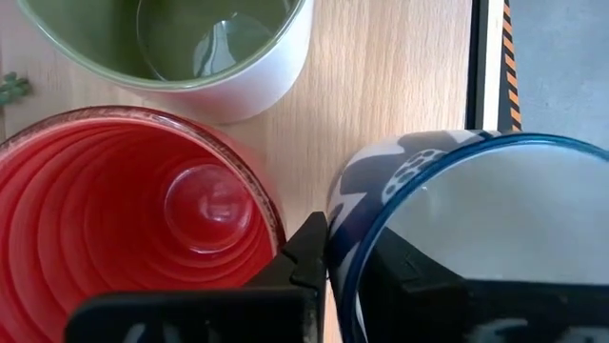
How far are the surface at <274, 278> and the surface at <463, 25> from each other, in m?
0.230 m
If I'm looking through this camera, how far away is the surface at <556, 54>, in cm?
115.1 cm
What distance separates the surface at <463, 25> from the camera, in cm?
21.6 cm
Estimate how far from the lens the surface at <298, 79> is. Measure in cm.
21.2 cm
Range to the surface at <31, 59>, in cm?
21.2 cm
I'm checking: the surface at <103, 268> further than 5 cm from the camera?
yes
